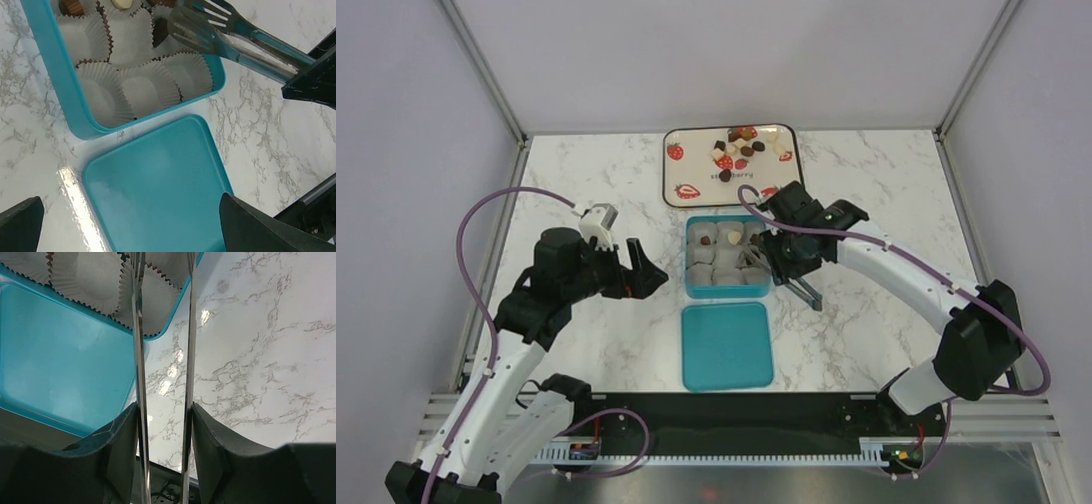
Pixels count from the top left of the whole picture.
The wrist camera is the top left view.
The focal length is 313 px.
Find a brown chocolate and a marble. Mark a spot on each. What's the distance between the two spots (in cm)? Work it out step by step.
Brown chocolate: at (71, 3), depth ≈ 31.3 cm
Marble: at (52, 210), depth ≈ 31.7 cm
Difference across the image ≈ 20.9 cm
Depth difference = 31.7 - 31.3 = 0.4 cm
Straight-line distance = √(difference across the image² + depth difference²) = √(20.9² + 0.4²) = 20.9 cm
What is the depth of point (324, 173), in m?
0.548
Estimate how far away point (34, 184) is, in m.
0.310
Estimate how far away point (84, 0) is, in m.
0.330
